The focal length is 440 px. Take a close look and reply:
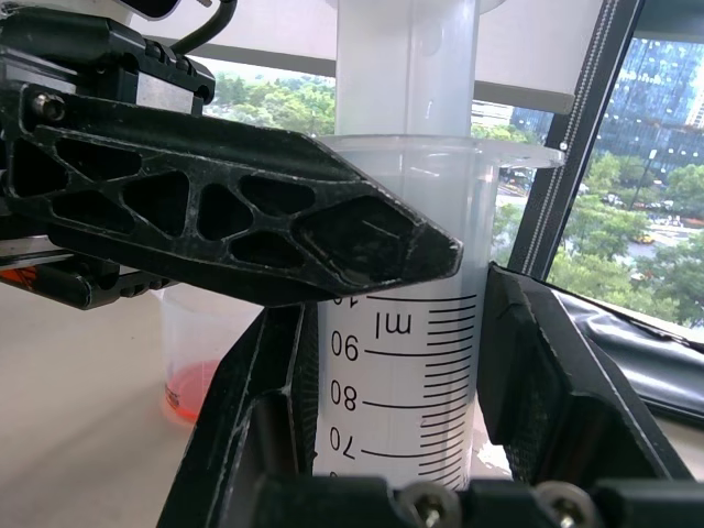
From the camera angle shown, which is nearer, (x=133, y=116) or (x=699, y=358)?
(x=133, y=116)

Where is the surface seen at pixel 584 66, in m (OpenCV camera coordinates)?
(0.335, -0.281, 0.604)

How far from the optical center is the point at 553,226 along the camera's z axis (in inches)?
25.78

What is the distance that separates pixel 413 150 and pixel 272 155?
2.6 centimetres

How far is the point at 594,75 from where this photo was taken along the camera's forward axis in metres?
0.594

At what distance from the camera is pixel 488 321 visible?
85 mm

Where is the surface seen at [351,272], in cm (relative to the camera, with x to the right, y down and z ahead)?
(0.0, 0.1, 6.4)

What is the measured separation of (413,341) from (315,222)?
3.1 centimetres

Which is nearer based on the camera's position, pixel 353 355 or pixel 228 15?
pixel 353 355

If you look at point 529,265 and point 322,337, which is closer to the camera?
point 322,337

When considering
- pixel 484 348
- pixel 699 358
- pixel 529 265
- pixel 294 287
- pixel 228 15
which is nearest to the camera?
pixel 294 287

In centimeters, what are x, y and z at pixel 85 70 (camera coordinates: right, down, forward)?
(-5.6, -4.1, 9.1)

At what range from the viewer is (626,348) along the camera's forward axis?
467 mm

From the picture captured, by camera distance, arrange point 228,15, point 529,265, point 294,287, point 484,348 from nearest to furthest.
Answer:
1. point 294,287
2. point 484,348
3. point 228,15
4. point 529,265

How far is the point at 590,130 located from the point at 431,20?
64.7cm

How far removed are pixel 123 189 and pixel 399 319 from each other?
0.051 m

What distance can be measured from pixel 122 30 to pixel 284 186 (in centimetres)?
6.1

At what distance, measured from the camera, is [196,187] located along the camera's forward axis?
0.063m

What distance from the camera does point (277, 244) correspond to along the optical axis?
6.4cm

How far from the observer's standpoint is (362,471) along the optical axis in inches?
3.57

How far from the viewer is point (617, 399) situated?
6.0 cm

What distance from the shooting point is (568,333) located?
6.9 centimetres

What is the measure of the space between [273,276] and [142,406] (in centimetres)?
26.4
